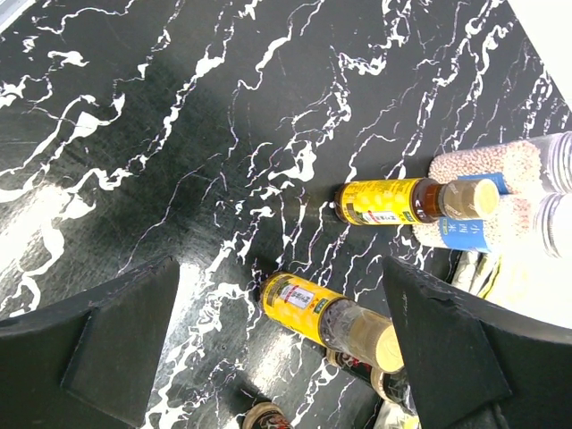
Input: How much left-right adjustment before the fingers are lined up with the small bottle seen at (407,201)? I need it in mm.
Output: 96 millimeters right.
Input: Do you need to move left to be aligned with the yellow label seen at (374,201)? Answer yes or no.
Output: No.
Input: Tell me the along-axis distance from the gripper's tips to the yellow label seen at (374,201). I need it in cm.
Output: Roughly 12.8 centimeters.
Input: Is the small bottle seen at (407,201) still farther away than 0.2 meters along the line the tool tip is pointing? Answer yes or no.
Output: No.
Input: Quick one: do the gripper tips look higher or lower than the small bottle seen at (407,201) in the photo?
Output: Lower.
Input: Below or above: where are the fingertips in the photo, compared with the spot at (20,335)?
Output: Above.
